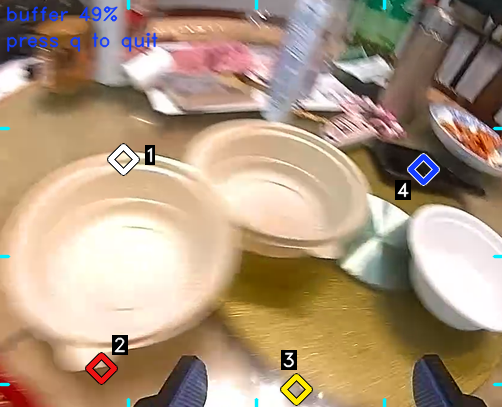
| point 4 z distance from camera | 433 mm |
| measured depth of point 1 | 264 mm |
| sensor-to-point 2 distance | 229 mm |
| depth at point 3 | 245 mm |
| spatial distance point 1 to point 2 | 150 mm |
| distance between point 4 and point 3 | 319 mm |
